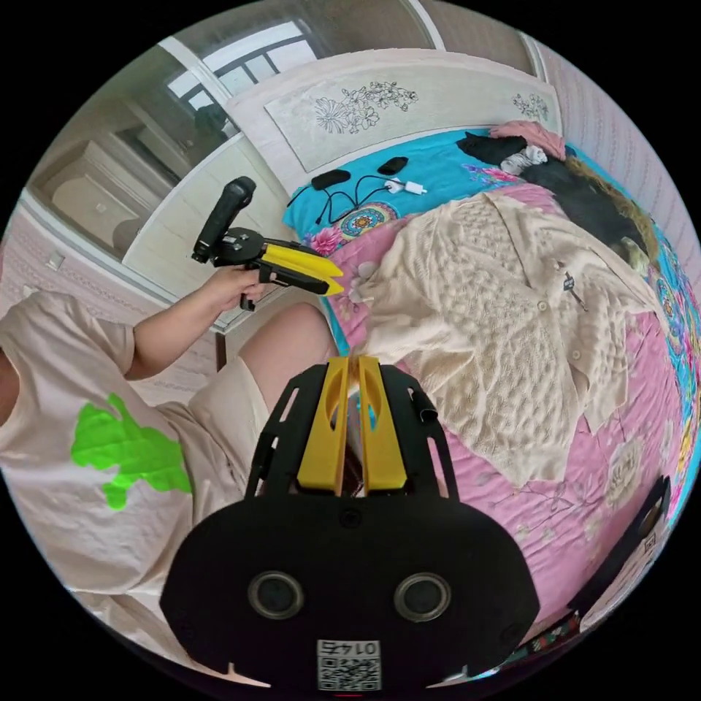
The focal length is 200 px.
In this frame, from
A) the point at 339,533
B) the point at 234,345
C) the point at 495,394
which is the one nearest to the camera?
the point at 339,533

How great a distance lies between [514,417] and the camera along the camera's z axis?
0.256 metres

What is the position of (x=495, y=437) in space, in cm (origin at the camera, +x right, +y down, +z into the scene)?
(23.6, 13.0, 26.1)

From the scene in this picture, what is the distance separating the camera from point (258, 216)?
2.857ft

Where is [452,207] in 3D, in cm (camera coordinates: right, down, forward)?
(27.5, -39.5, 41.2)

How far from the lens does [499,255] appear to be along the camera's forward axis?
351 millimetres

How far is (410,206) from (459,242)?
21.0cm

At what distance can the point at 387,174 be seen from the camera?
0.553 m

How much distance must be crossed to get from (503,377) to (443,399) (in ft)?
0.364

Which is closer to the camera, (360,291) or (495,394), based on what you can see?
(495,394)

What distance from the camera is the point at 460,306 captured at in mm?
334

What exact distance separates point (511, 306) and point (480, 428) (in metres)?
0.229

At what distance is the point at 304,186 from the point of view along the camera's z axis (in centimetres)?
65.5

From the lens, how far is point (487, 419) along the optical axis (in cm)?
27.4

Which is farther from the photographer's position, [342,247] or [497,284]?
[342,247]

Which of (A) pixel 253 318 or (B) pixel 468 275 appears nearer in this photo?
(B) pixel 468 275

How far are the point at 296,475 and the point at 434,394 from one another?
314 mm

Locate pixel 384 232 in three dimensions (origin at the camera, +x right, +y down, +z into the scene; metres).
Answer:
(0.090, -0.309, 0.451)

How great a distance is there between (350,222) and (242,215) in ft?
2.388

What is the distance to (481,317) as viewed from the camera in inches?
12.44

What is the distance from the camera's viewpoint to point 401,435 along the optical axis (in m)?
0.072

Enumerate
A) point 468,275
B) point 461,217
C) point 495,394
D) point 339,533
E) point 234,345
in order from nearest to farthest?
point 339,533 → point 495,394 → point 468,275 → point 461,217 → point 234,345

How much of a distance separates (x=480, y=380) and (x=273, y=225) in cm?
119.5
